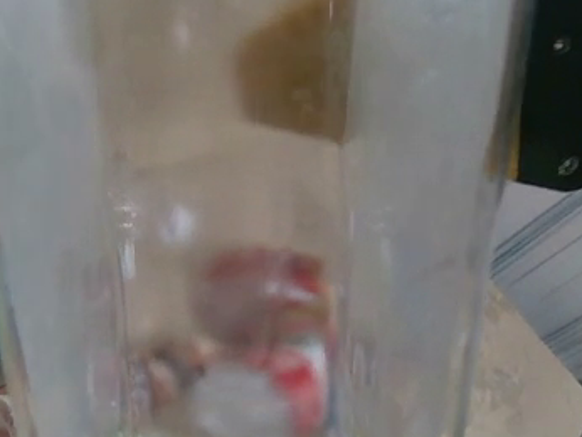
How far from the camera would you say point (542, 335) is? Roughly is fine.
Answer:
approximately 79cm
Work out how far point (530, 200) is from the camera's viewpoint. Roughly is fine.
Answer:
approximately 76cm
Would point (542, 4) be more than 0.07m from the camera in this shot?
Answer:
yes
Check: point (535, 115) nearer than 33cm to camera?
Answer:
yes
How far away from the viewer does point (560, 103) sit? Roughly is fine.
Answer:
approximately 14cm
